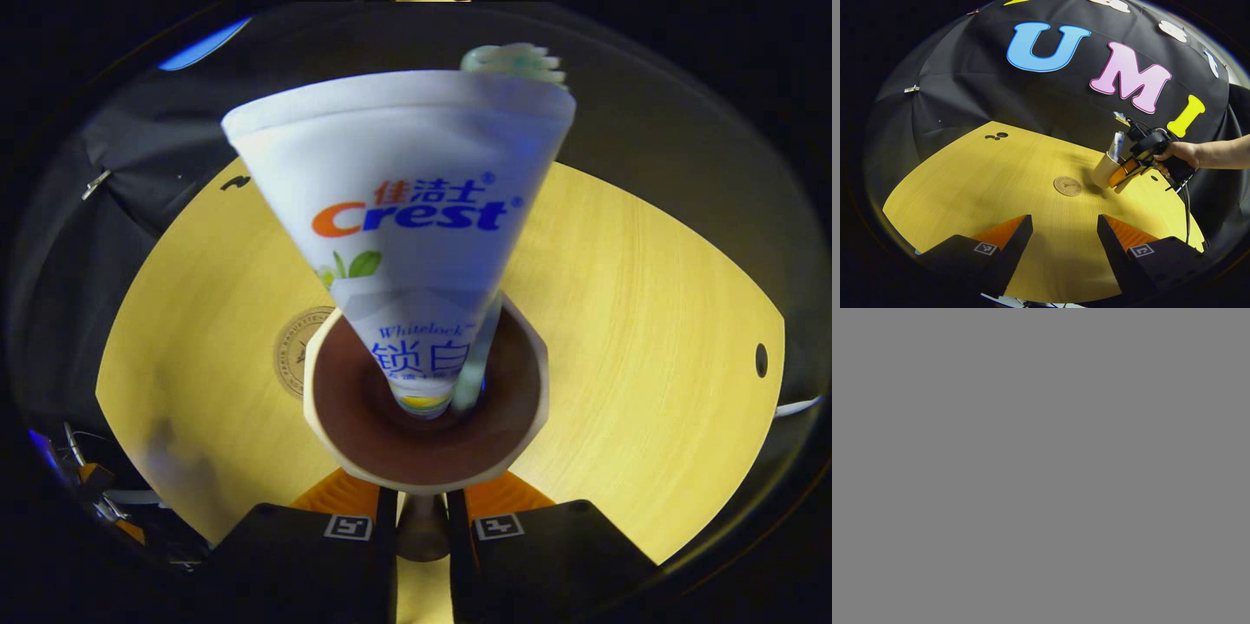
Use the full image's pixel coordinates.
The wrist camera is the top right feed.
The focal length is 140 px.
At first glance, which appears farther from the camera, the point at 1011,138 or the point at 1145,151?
the point at 1011,138

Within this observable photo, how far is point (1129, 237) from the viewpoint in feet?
0.270

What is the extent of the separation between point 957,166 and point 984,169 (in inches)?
3.62

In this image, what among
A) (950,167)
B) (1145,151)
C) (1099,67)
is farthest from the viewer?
(1099,67)

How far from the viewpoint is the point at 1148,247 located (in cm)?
5.5

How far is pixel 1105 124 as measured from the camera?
598 mm

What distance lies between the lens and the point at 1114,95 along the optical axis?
0.497 meters

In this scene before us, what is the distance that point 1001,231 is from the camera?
109 mm

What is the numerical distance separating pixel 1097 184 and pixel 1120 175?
8.6cm

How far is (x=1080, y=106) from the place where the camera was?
0.562 metres

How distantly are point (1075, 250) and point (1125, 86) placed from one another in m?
0.683

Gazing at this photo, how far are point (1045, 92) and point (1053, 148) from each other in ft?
0.932

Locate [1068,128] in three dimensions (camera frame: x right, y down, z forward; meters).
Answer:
(0.112, -0.143, 0.646)

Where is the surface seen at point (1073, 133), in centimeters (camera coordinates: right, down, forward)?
(14.1, -11.3, 66.2)

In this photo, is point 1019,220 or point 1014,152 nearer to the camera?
point 1019,220

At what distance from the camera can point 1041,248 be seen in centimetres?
20.9

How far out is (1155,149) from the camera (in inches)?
8.97
